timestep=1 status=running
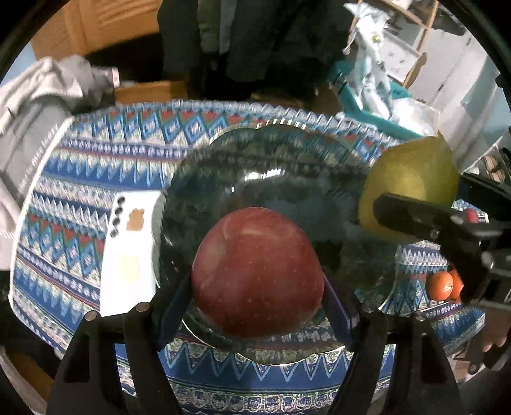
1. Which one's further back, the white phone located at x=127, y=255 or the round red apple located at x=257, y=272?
The white phone
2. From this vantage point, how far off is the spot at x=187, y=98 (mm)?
Approx. 575 mm
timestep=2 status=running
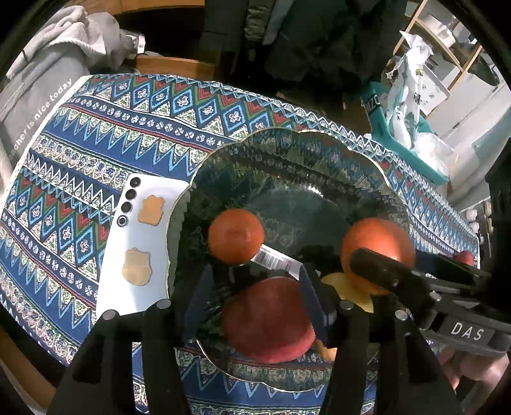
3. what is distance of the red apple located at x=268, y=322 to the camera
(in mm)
Approx. 110 mm
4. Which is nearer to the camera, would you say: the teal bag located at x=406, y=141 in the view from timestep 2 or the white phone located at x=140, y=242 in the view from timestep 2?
The white phone
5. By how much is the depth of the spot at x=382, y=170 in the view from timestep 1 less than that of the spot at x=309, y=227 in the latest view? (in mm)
116 mm
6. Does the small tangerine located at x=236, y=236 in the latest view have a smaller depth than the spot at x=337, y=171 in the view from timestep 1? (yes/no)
Yes
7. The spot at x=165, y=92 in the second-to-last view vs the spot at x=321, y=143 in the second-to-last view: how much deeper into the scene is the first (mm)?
Approx. 337 mm
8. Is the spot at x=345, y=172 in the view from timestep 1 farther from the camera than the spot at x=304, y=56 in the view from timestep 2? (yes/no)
No
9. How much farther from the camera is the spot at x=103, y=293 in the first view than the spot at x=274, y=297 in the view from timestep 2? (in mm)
43 mm
